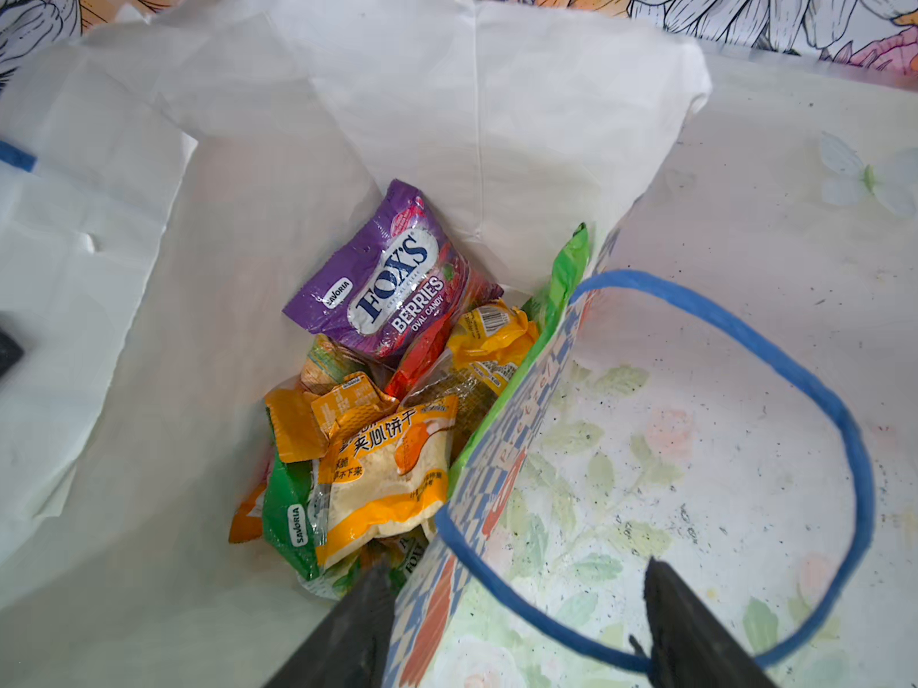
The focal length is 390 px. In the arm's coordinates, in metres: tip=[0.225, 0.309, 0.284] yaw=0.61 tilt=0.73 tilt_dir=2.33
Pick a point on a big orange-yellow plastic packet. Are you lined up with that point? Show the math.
Big orange-yellow plastic packet: at (392, 462)
Where the gripper would land, going straight down: (554, 502)
Offset right in the image ≈ -0.087 m
Offset up in the image ≈ 0.031 m
Image right, in the arm's axes = (cos(yaw), sin(yaw)) = (cos(0.61), sin(0.61)) = (0.820, 0.573)
Image up, in the arm's axes = (-sin(yaw), cos(yaw)) = (-0.573, 0.820)
Move = offset right * image right + offset up * image up = -0.087 * (0.820, 0.573) + 0.031 * (-0.573, 0.820) = (-0.089, -0.024) m
New position = tip + move = (0.225, 0.309) + (-0.089, -0.024) = (0.136, 0.285) m
Distance to move = sqrt((-0.089)^2 + (-0.024)^2) = 0.092 m
Lined up (within 0.02 m)? 0.092 >= 0.02, so no
